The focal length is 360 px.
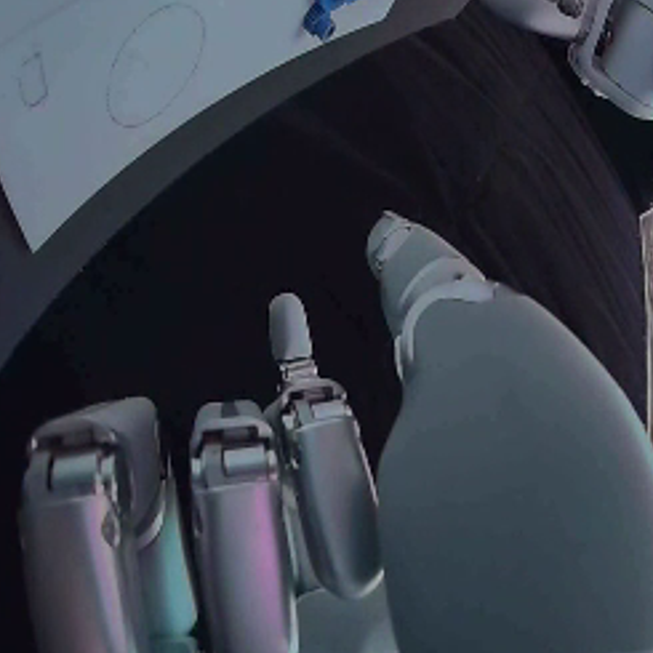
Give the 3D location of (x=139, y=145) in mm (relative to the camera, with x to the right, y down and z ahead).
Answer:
(-124, -95, 214)

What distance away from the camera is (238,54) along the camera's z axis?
0.230 metres

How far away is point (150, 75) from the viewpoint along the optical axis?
6.97 inches

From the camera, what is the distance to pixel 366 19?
1.134 ft

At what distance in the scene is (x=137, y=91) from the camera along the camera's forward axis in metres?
0.177

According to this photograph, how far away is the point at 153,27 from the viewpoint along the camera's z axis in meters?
0.153

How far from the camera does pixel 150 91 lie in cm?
18.7

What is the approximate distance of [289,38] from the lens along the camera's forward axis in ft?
0.857

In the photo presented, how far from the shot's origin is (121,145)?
19.7 centimetres

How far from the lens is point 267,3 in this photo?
0.208 m
